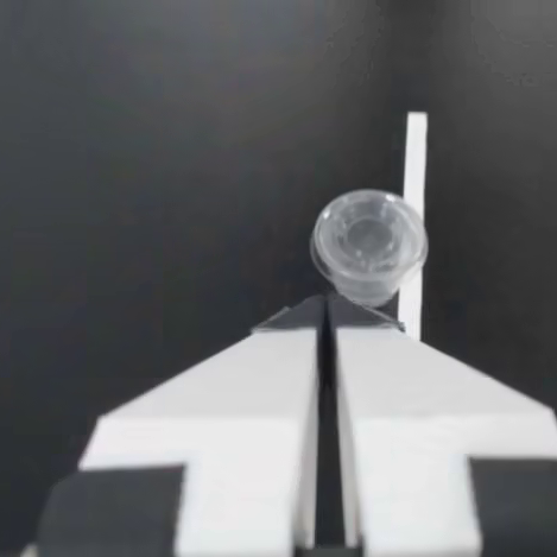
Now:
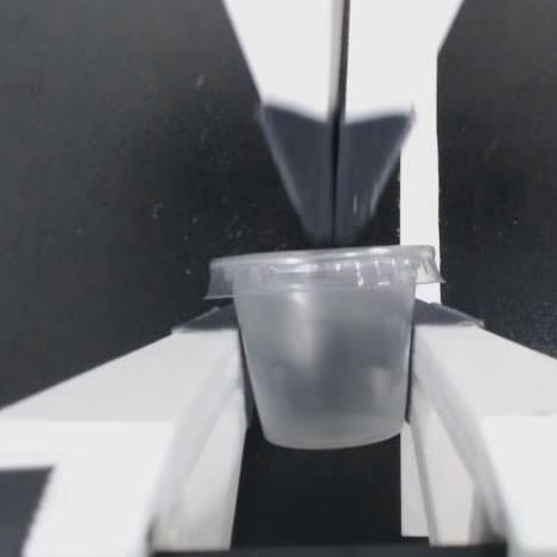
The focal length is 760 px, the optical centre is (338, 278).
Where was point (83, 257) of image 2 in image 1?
[246, 244]
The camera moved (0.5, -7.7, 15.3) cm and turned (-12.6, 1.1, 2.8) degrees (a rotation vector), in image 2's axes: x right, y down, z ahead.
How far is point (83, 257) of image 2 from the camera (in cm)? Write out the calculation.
Same point in image 1: (246, 244)
Lens distortion: small
Without the rotation = (246, 244) rotated by (12.6, -1.1, -2.8) degrees = (222, 77)
Shift in y = 77 − 257 = -180 px
Pixels from centre = 77 − 278 = -201 px
Depth = (focal length × move down − pixels from centre × move ahead) ÷ shift = (760 × (-7.7) − (-201) × 15.3) ÷ (-180) = (-5852 − (-3075.3)) ÷ (-180) = -2776.7 ÷ (-180) = 15.4 cm
